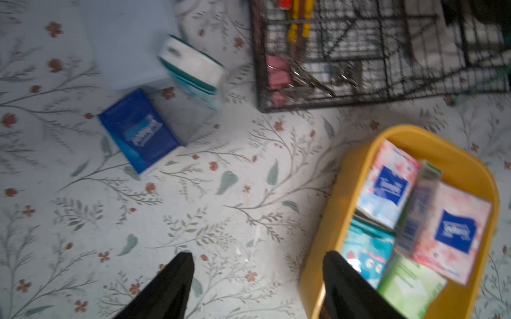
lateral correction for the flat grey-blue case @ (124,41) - left
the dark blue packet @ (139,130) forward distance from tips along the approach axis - 11.8 cm
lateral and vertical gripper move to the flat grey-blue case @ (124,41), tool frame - left: 13.7 cm, up: 10.7 cm
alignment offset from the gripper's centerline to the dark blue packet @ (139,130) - left: 12.1 cm, up: 2.8 cm
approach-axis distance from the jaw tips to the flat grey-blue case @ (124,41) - 15.8 cm
